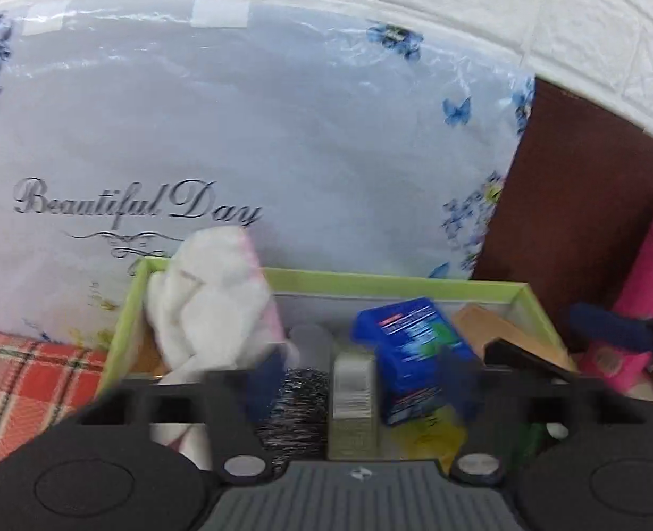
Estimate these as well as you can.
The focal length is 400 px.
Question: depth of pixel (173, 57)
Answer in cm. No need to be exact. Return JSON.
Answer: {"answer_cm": 17}

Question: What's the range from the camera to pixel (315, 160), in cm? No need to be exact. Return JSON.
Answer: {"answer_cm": 22}

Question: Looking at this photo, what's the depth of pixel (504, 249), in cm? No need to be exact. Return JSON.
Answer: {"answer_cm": 27}

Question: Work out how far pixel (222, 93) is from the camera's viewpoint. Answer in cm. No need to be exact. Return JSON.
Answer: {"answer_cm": 19}

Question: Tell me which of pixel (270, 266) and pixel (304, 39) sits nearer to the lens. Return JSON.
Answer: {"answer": "pixel (304, 39)"}

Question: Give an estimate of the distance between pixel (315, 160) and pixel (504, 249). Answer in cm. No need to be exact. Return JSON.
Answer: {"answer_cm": 16}

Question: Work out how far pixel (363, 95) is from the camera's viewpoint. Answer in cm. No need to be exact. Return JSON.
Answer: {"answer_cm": 20}

